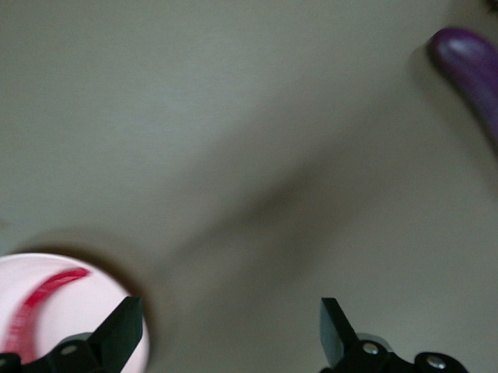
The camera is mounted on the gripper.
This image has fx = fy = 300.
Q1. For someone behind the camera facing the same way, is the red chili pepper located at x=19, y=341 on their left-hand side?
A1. yes

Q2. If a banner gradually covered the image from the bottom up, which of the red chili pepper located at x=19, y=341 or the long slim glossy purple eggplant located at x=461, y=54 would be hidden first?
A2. the red chili pepper

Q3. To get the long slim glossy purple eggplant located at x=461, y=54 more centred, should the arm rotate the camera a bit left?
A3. no

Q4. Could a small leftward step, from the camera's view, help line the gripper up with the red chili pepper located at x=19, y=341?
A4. yes

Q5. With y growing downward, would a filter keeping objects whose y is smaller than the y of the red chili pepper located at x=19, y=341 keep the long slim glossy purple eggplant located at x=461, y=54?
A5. yes

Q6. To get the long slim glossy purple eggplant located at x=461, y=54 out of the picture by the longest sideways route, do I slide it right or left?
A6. left

